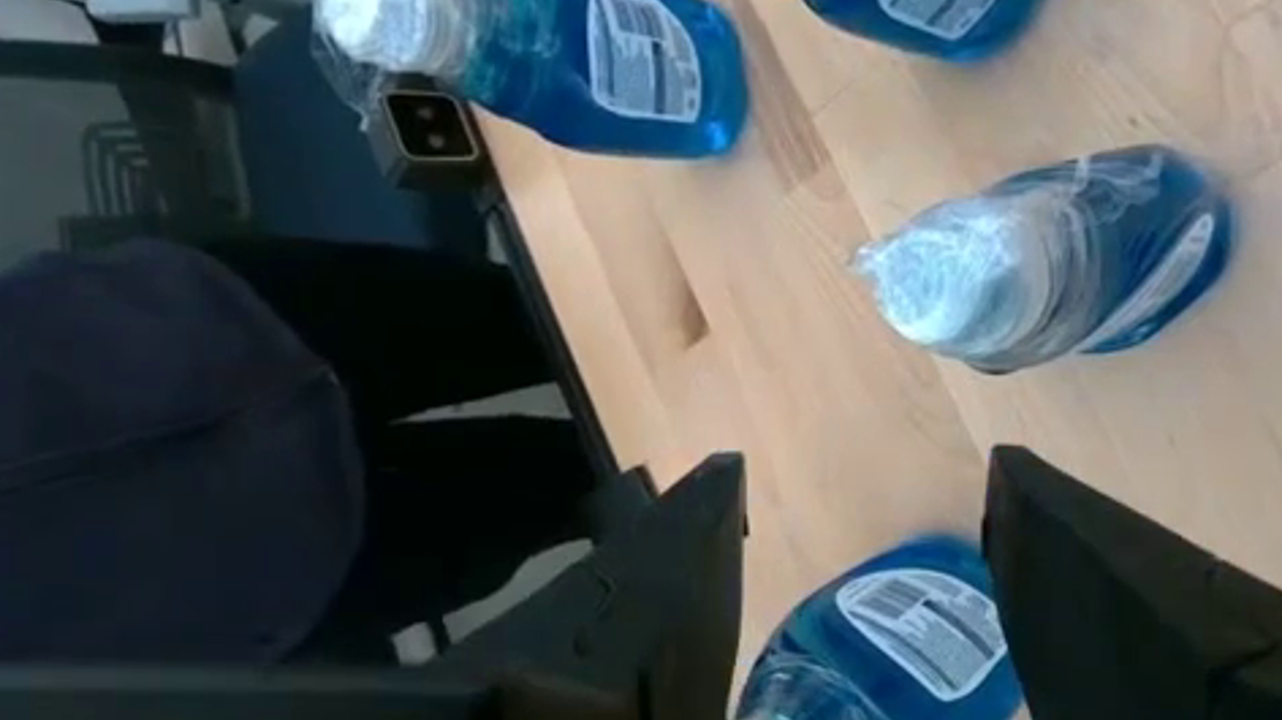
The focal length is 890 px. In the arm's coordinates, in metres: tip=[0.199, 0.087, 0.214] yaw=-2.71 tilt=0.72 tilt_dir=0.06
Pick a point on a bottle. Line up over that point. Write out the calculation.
Bottle: at (1055, 251)
Going straight down, the gripper lands at: (1247, 334)
Gap right in the picture ≈ -0.005 m
Gap up in the picture ≈ 0.028 m
Picture right, in the arm's axes = (cos(yaw), sin(yaw)) = (cos(-2.71), sin(-2.71)) = (-0.908, -0.418)
Picture up, in the arm's axes = (-sin(yaw), cos(yaw)) = (0.418, -0.908)
Move = gap right × picture right + gap up × picture up = -0.005 × (-0.908, -0.418) + 0.028 × (0.418, -0.908) = (0.016, -0.023) m
Target = tip + move = (0.199, 0.087) + (0.016, -0.023) = (0.215, 0.064) m
Length of the move = √(0.016² + (-0.023)²) = 0.028 m
Already lined up (within 0.02 m)? 0.028 ≥ 0.02, so no
